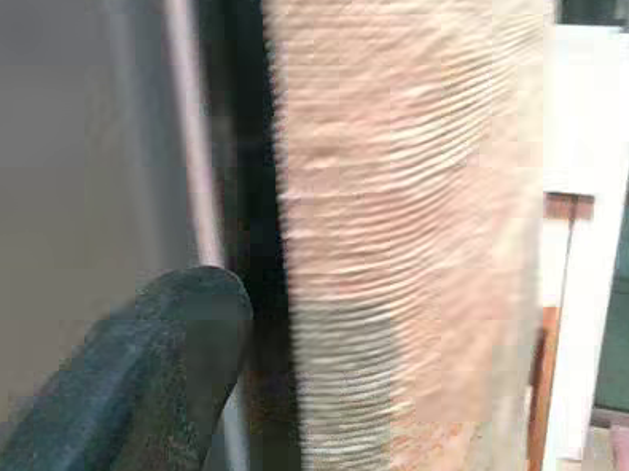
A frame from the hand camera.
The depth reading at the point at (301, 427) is four inches.
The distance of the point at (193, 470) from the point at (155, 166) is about two inches.
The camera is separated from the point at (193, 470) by three inches.
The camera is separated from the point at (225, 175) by four inches.
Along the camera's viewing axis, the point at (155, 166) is four inches out.
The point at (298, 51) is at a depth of three inches.
